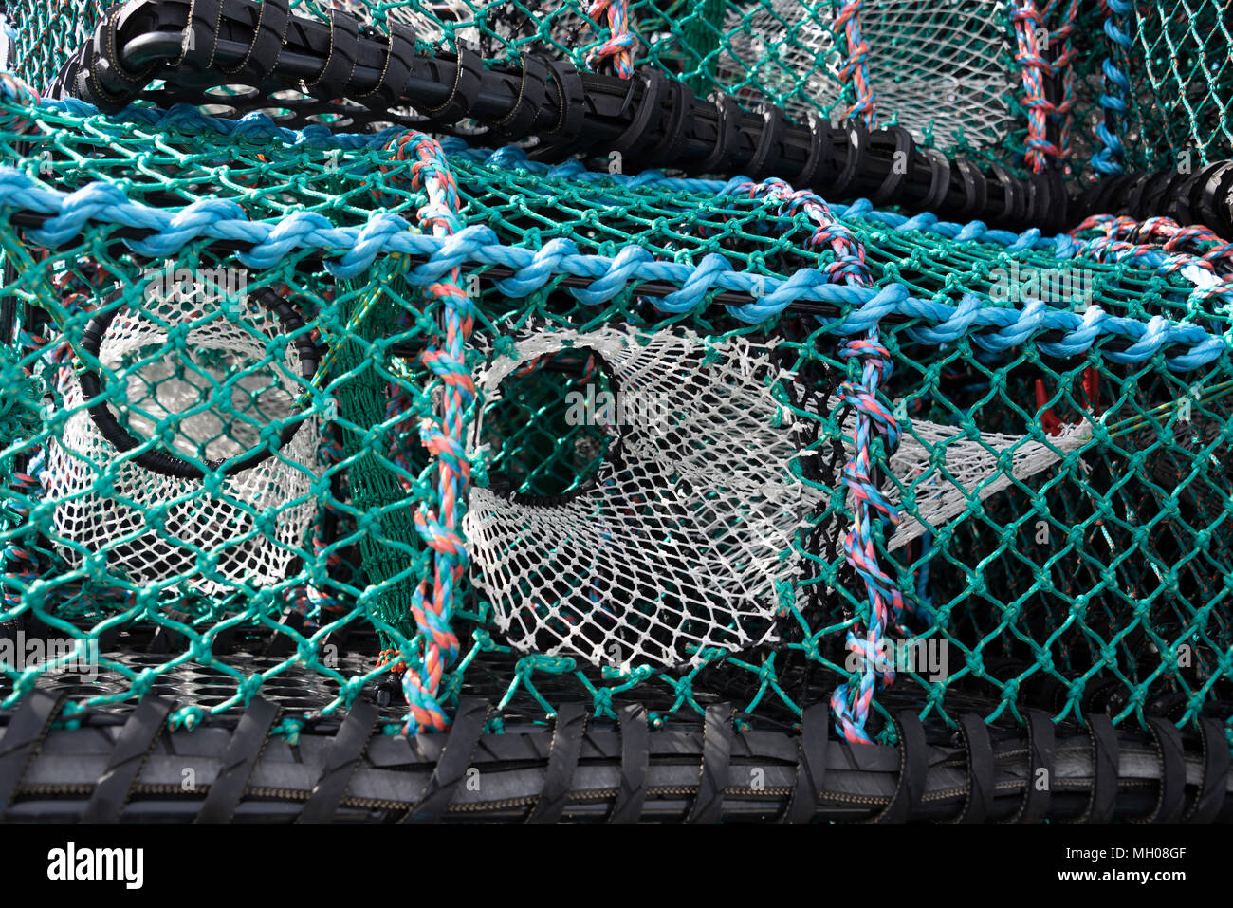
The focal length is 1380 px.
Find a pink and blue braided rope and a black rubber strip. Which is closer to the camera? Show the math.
Pink and blue braided rope: pixel (861, 460), depth ≈ 82.8 cm
Black rubber strip: pixel (127, 760), depth ≈ 69.4 cm
Comparison: 69.4 < 82.8
Closer: black rubber strip
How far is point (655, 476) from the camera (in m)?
1.004
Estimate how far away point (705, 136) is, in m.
1.000
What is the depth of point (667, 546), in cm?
98.3
